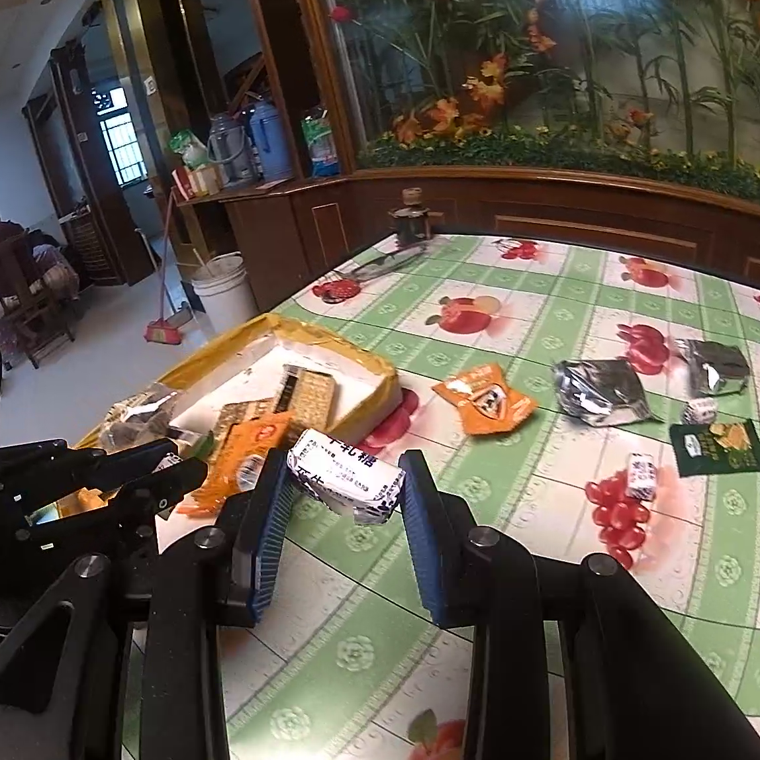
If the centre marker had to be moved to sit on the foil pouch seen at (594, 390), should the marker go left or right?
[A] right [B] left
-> A
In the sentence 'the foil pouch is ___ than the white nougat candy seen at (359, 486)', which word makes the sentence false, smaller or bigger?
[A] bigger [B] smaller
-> B
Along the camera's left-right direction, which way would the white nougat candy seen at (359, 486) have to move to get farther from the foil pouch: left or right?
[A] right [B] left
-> B
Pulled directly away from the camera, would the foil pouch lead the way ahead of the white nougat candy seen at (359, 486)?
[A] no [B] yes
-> B
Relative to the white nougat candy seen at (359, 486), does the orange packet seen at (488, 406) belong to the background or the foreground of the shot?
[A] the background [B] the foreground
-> A
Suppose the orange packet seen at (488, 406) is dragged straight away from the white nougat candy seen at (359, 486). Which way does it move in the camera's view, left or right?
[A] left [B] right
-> B
